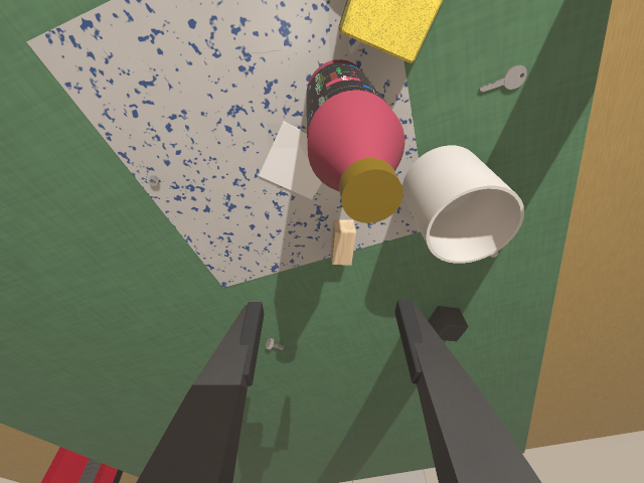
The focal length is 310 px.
**Figure out whether the mug located at 467,215 or the key located at 508,78 is nearer the camera.**
The key.

**Find the real distance, not the image one, between the bottle located at 354,140 and the tile located at 291,162. (in cm)**
18.7 cm.

**Tell me how far into the scene the tile located at 291,162 sits, measured from the camera. (in cm)**
34.1 cm.

**The surface at 511,361 — depth? (in cm)**
63.7 cm.

**Depth reading at the surface at 544,356? (in cm)**
228.0 cm.

